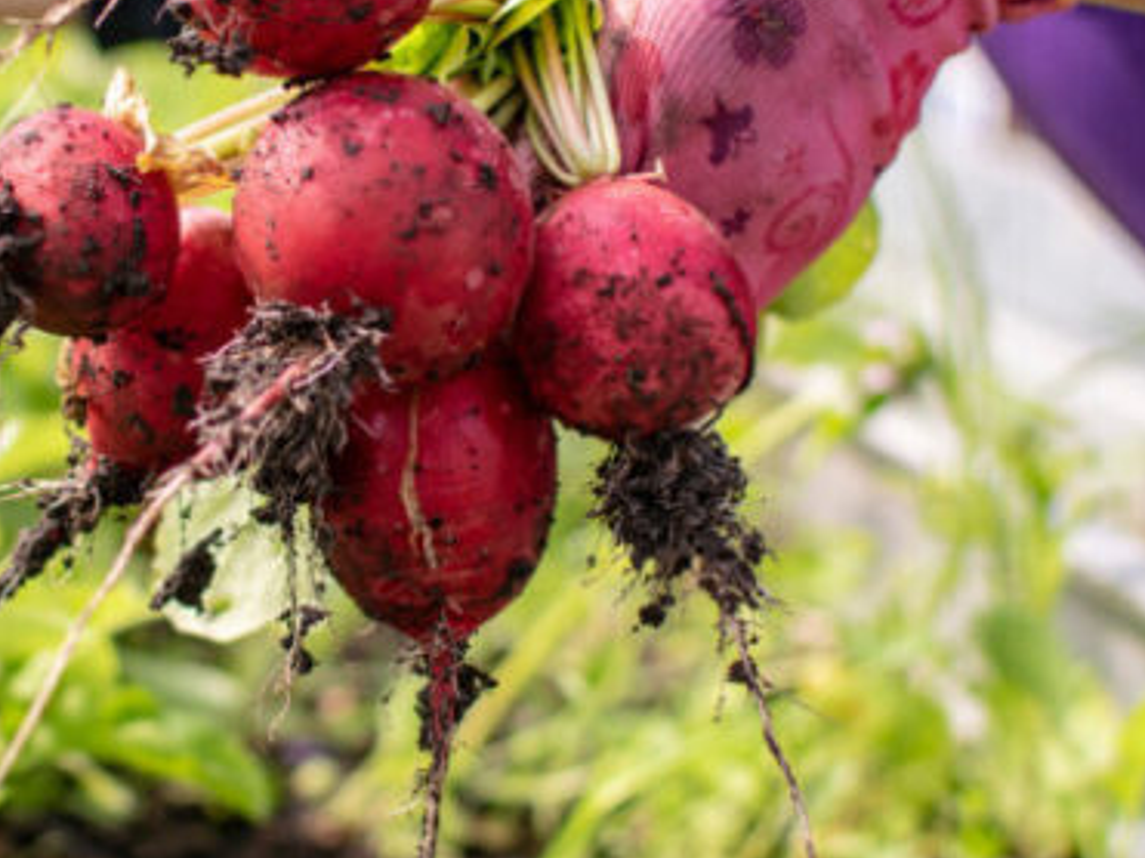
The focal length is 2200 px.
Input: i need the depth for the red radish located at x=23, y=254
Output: 13 inches
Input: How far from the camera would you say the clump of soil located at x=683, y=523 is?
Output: 13 inches
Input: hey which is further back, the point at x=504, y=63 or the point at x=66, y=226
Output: the point at x=504, y=63
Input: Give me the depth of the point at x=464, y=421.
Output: 14 inches
